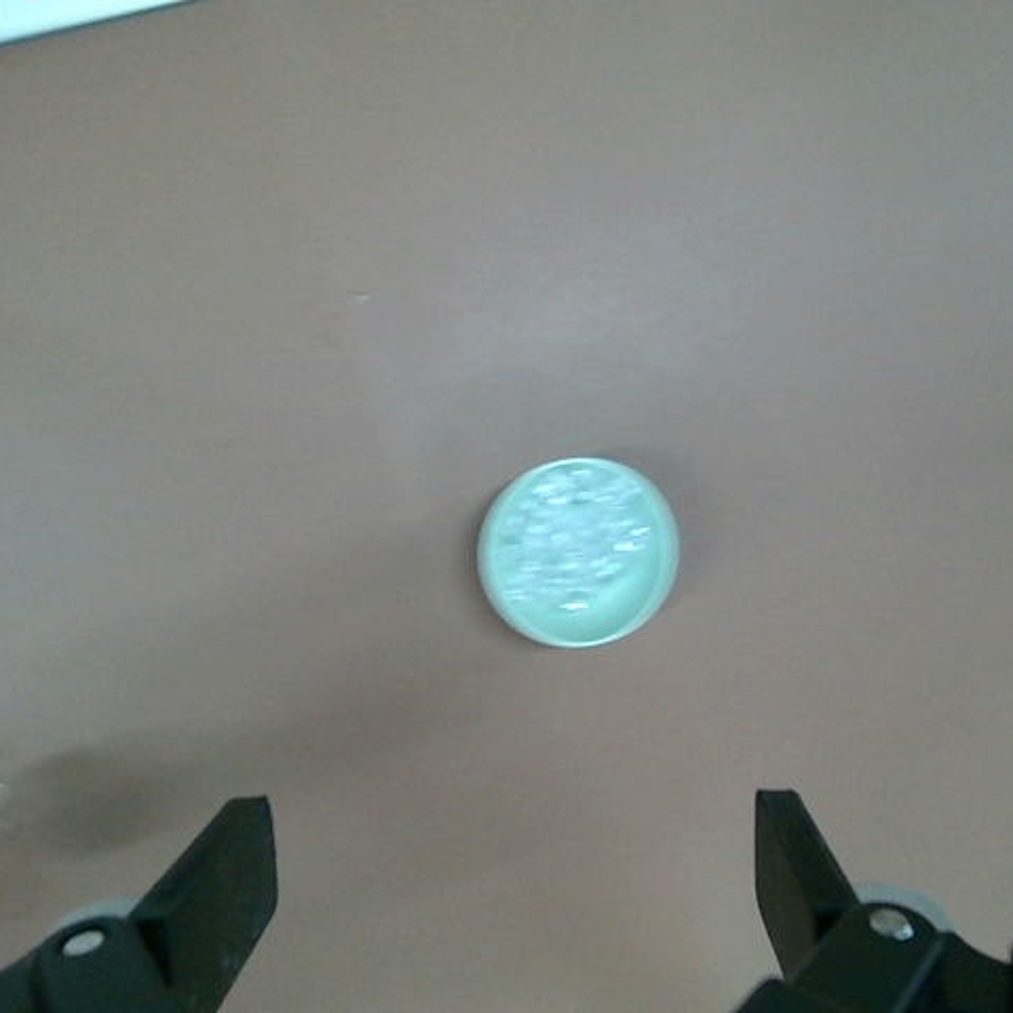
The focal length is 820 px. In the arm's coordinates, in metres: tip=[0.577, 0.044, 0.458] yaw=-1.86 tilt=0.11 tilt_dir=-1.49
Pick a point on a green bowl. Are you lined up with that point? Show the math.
Green bowl: at (629, 596)
Spot straight below the gripper: (487, 552)
Error right in the image ≈ 0.104 m
Error up in the image ≈ -0.036 m
Image right, in the arm's axes = (cos(yaw), sin(yaw)) = (cos(-1.86), sin(-1.86)) = (-0.285, -0.958)
Image up, in the arm's axes = (-sin(yaw), cos(yaw)) = (0.958, -0.285)
Move = error right × image right + error up × image up = 0.104 × (-0.285, -0.958) + (-0.036) × (0.958, -0.285) = (-0.064, -0.089) m
Target = tip + move = (0.577, 0.044) + (-0.064, -0.089) = (0.513, -0.045) m
Distance to move = √((-0.064)² + (-0.089)²) = 0.110 m
Lined up (within 0.02 m)? 0.110 ≥ 0.02, so no
